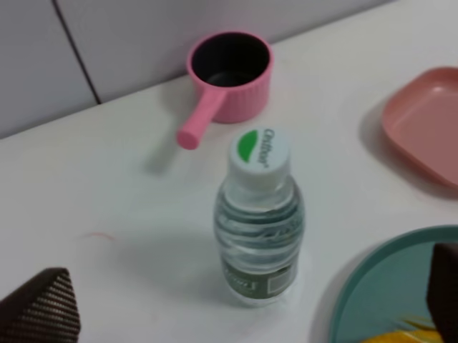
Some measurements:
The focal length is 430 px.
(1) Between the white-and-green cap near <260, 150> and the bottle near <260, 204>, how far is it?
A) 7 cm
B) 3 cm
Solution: B)
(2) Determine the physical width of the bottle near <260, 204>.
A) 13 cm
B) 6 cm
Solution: B)
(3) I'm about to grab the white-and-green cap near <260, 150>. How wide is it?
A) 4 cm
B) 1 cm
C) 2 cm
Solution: A)
